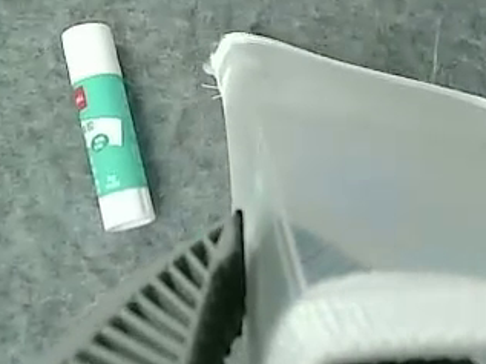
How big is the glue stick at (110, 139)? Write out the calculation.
Actual size ≈ 8.6 cm
Edge pixels: (83, 23), (131, 228)
Size in pixels = √((131 - 83)² + (228 - 23)²) = 211 px
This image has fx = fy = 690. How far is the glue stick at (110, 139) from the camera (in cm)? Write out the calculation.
Depth = focal length · actual size / size in pixels = 690 · 8.6 / 211 = 28.1 cm
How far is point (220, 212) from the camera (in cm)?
27.4
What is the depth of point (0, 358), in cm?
25.8
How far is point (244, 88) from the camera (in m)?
0.282
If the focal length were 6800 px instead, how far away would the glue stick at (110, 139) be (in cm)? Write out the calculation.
Depth = focal length · actual size / size in pixels = 6800 · 8.6 / 211 = 277.2 cm
